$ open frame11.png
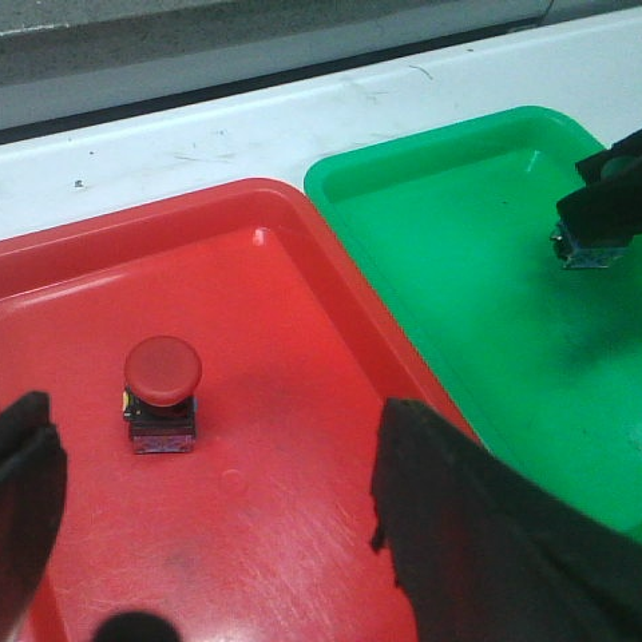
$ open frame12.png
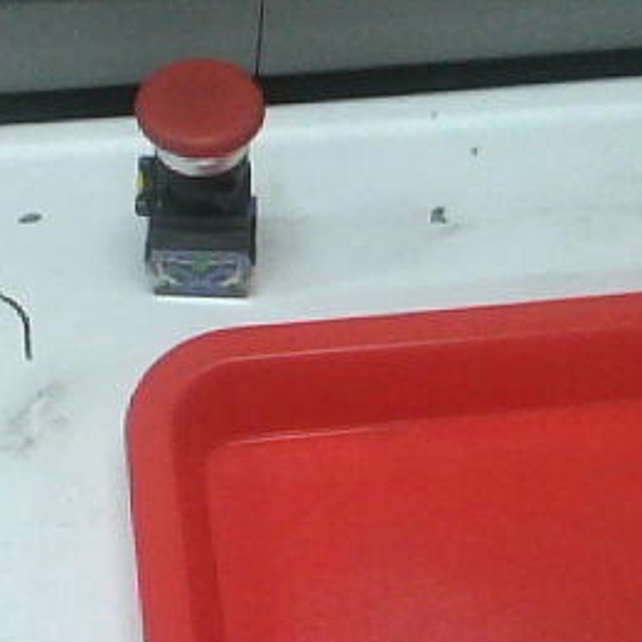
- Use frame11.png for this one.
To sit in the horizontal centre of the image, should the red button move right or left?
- right
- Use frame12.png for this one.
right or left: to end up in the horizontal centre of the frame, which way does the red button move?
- right
